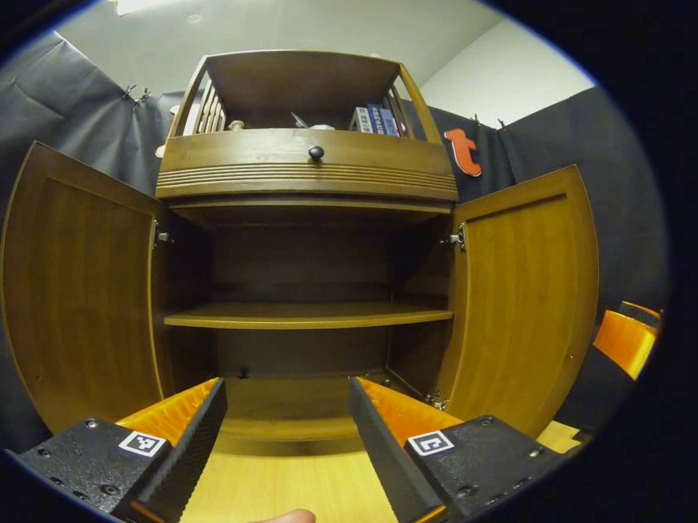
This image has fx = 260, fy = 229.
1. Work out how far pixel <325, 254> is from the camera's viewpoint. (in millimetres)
763 millimetres
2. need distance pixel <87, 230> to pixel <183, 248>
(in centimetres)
27.9 centimetres
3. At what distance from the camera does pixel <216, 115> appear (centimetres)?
54.9 centimetres
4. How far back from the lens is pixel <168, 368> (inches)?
13.4 inches
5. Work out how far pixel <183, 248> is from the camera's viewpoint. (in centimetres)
44.7 centimetres
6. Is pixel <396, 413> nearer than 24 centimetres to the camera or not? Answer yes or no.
Yes
